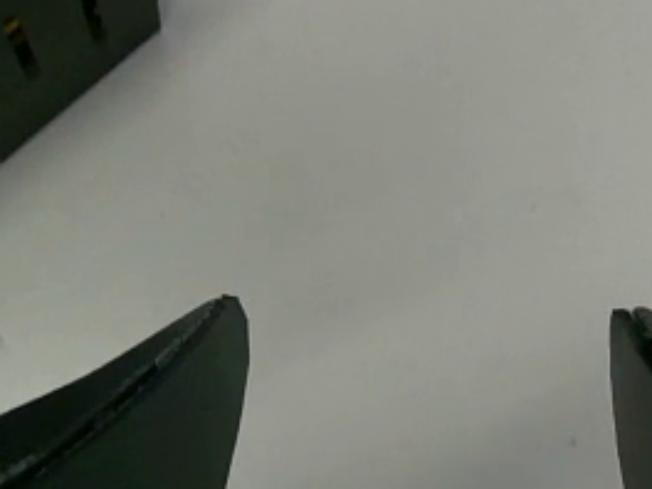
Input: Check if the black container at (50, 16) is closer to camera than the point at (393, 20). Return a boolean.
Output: True
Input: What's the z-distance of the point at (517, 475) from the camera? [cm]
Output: 41.9 centimetres.
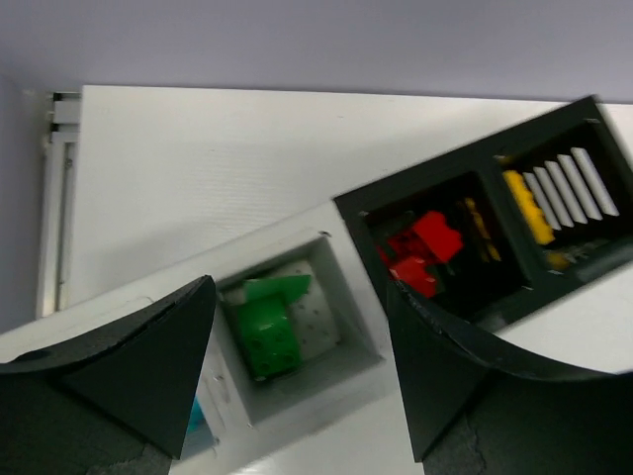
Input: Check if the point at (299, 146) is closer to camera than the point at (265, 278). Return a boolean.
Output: False
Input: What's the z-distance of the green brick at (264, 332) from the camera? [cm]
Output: 25.6 centimetres.
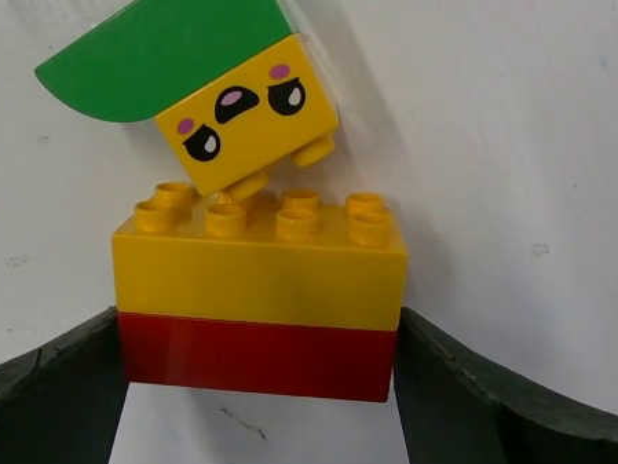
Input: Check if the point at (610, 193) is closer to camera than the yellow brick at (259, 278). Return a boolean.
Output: False
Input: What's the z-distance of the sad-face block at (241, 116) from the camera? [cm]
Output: 10.4 centimetres.
